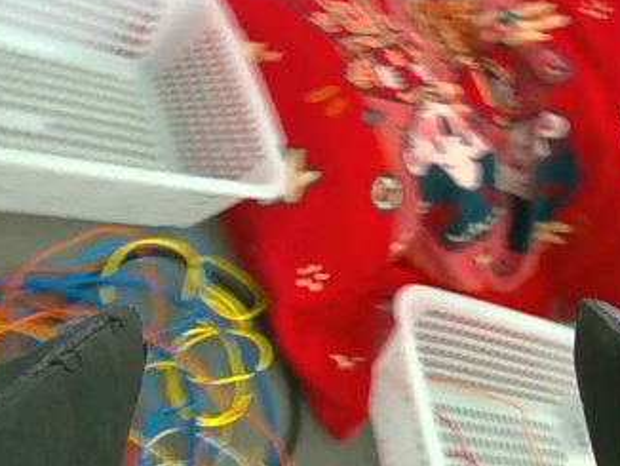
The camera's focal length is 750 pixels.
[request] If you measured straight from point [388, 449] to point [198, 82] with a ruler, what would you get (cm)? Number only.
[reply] 37.2
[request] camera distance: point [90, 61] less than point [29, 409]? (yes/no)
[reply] No
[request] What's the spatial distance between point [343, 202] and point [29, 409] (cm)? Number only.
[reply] 55.0
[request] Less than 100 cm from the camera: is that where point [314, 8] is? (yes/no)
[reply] Yes
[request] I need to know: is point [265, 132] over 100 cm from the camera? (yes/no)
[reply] No
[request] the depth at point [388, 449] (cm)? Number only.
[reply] 60.7
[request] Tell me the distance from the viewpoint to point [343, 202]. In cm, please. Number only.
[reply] 64.5
